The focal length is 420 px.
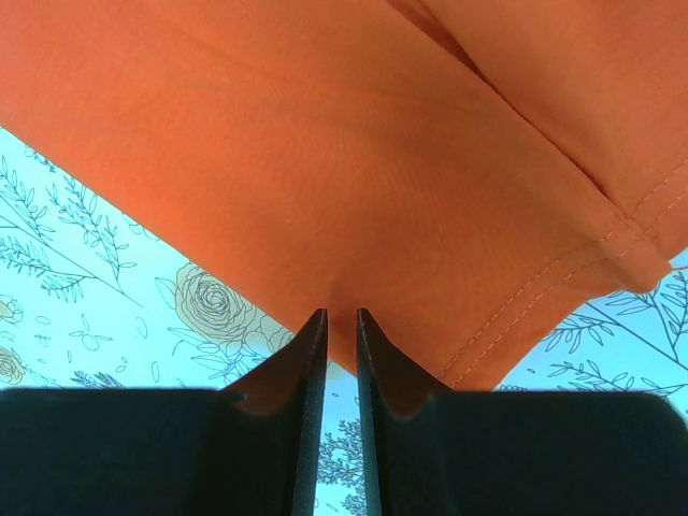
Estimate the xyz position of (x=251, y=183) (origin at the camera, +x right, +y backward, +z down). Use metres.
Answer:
(-0.032, -0.146, -0.027)

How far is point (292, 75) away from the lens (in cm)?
12.9

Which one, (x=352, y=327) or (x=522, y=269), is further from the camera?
(x=352, y=327)

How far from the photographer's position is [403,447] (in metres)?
0.048

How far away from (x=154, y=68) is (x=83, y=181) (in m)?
0.052

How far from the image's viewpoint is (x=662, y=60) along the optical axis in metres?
0.105

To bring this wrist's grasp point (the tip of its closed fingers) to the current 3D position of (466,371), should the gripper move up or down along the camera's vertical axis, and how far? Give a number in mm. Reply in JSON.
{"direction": "down", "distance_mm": 19}

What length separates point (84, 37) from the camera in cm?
13.6

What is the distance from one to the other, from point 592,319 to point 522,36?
0.097 m

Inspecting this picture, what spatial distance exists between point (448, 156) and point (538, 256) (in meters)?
0.042

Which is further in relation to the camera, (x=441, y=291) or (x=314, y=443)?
(x=441, y=291)

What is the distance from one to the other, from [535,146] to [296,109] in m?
0.072

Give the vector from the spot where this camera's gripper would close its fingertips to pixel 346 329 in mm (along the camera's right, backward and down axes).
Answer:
(2, -10, 6)

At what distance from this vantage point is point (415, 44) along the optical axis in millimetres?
113

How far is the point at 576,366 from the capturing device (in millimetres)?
154

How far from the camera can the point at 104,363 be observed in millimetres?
205

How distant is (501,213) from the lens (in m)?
0.131

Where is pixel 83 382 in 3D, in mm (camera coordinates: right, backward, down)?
(-134, -214, 61)

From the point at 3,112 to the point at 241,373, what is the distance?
13.5cm

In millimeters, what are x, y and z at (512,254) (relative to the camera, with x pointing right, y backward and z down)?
(54, -135, -3)

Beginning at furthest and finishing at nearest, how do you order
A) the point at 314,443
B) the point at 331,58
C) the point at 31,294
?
the point at 31,294, the point at 331,58, the point at 314,443

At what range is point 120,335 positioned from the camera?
0.195 meters

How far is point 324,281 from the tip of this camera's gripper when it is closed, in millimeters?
15

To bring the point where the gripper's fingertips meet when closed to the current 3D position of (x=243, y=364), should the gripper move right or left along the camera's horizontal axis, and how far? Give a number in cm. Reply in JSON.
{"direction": "left", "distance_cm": 4.3}

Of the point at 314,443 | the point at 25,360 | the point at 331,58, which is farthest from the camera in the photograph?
the point at 25,360

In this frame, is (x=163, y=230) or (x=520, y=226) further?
(x=163, y=230)
